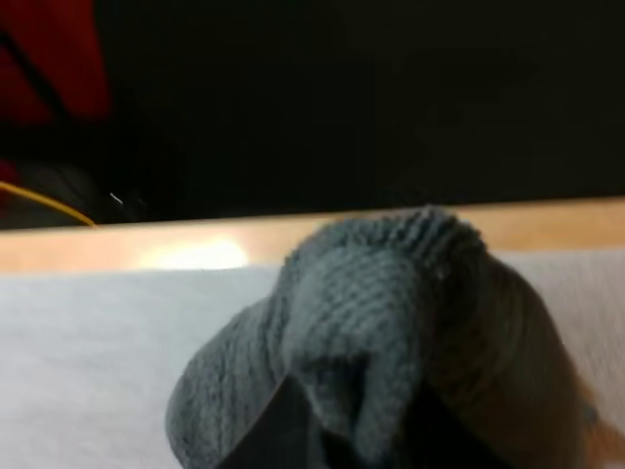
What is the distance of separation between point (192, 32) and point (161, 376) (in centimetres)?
78.5

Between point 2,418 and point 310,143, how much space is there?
0.77 meters

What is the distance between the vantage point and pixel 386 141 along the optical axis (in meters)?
1.11

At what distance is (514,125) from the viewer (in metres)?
1.02

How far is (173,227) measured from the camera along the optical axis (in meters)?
0.64

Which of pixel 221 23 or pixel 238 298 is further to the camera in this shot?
pixel 221 23

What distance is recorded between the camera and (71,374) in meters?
0.56

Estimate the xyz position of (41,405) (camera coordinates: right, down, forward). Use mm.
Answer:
(-252, 147, 544)

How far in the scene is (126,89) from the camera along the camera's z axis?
1.27 metres

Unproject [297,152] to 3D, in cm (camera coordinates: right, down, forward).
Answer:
(-4.5, -18.3, 119.7)

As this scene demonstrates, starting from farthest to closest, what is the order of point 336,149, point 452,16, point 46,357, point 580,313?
point 336,149
point 452,16
point 46,357
point 580,313

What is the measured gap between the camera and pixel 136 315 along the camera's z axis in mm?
577

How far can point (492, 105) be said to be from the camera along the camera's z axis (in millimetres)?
1021

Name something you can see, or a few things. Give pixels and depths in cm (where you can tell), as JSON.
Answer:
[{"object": "counter", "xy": [196, 249], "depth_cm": 60.9}, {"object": "mat", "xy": [99, 342], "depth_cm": 57.0}, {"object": "towel", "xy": [381, 323]}]

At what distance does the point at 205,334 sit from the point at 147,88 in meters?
0.85

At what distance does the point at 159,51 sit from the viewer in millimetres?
1175

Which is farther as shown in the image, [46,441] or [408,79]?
[408,79]

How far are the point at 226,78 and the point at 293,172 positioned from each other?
0.23m
